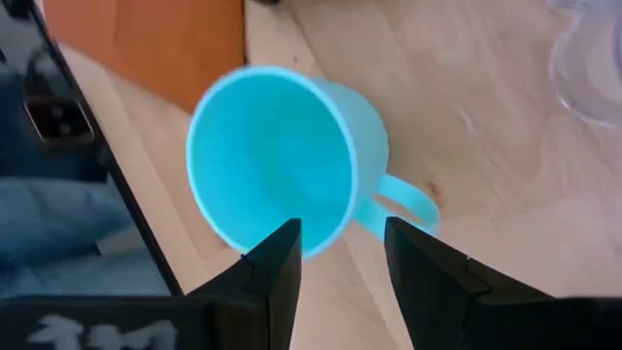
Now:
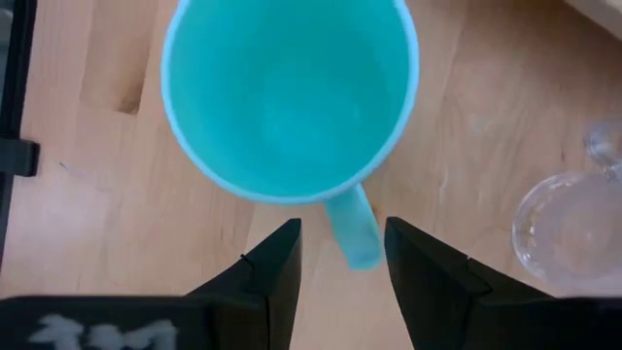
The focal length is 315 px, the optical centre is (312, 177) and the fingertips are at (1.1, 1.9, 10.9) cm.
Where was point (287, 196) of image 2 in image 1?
[330, 234]
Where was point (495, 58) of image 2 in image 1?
out of view
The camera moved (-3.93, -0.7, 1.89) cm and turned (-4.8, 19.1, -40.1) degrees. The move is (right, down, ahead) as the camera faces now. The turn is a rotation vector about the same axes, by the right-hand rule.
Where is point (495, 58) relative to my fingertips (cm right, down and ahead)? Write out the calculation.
Same point in image 1: out of view, so can't triangulate
Depth ≈ 17.0 cm
Right of the camera = (x - centre x) * depth / focal length = (495 - 312) * 17.0 / 315 = 9.9 cm
Down from the camera = (y - centre y) * depth / focal length = (58 - 177) * 17.0 / 315 = -6.4 cm
From the fingertips = (right, down, depth) - fingertips = (9.9, -6.4, 17.0) - (1.1, 1.9, 10.9) = (8.8, -8.3, 6.1) cm
Between the fingers? no
